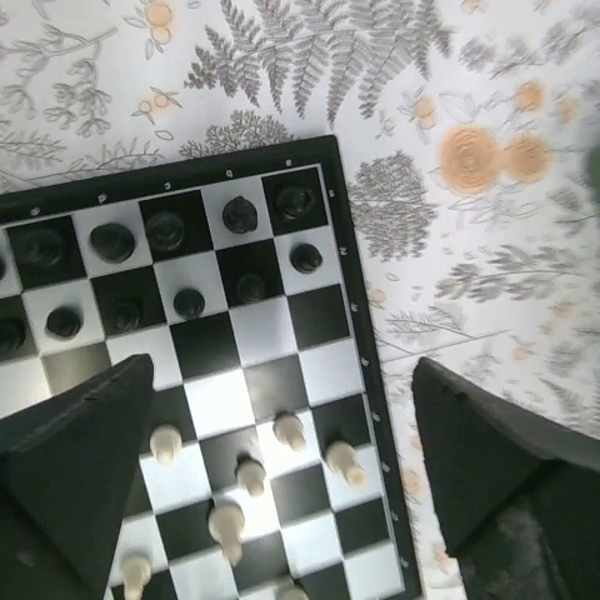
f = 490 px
<question>Suppose a caption reads 'the black pawn at (113, 243) appears on the right side of the white pawn at (340, 456)'. Is the caption correct?
1: no 2: yes</question>
<answer>1</answer>
<question>To tow the black pawn at (113, 243) over to the white pawn at (340, 456), which way should the robot drag it, left or right?
1: right 2: left</question>
<answer>1</answer>
<question>Picture a shutter sliding up over the image from the bottom. Which gets covered first: the white pawn at (340, 456) or the black pawn at (113, 243)?
1: the white pawn 2: the black pawn</question>
<answer>1</answer>
